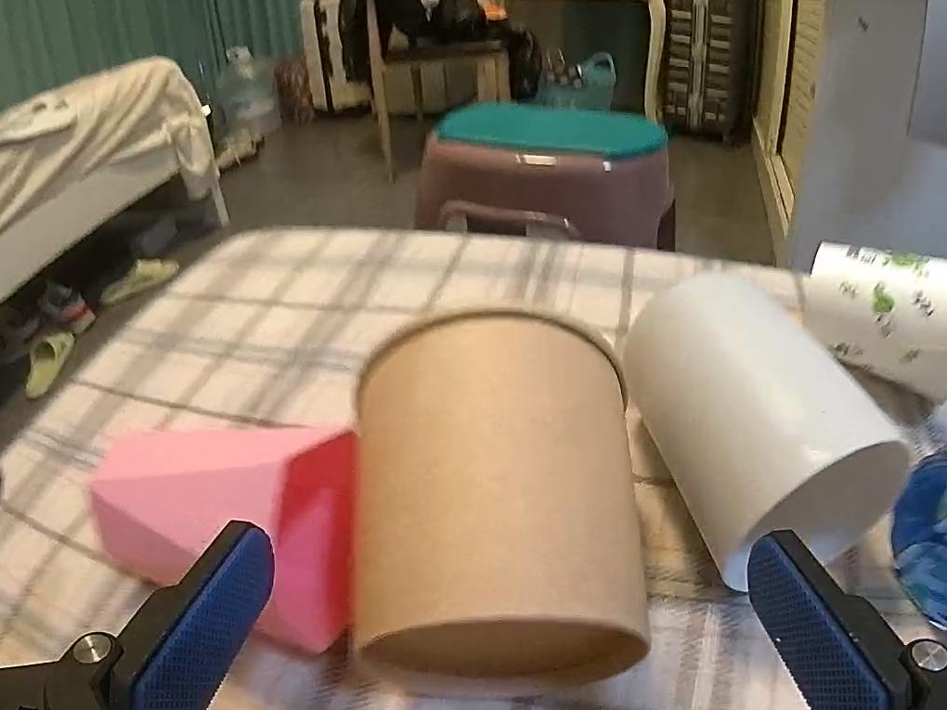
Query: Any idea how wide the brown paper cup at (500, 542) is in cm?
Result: Somewhere near 6.8 centimeters.
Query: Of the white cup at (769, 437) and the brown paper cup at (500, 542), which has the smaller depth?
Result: The brown paper cup is closer to the camera.
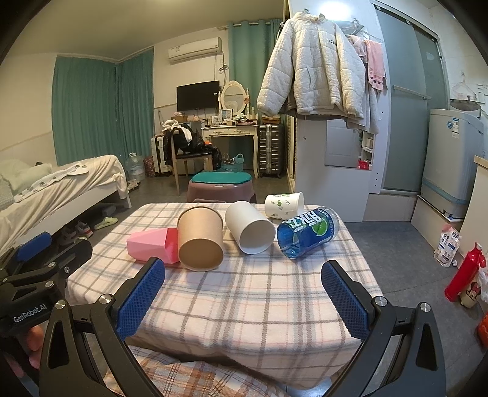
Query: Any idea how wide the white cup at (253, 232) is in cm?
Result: Somewhere near 6.4 centimeters.
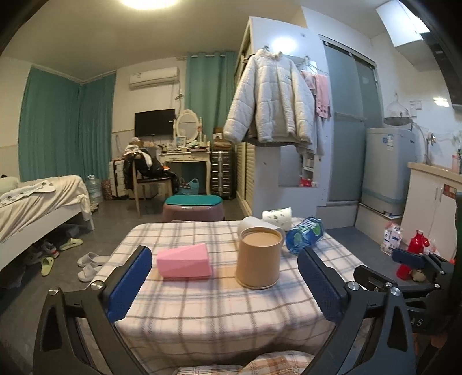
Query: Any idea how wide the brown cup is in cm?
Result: Somewhere near 7.3 centimeters.
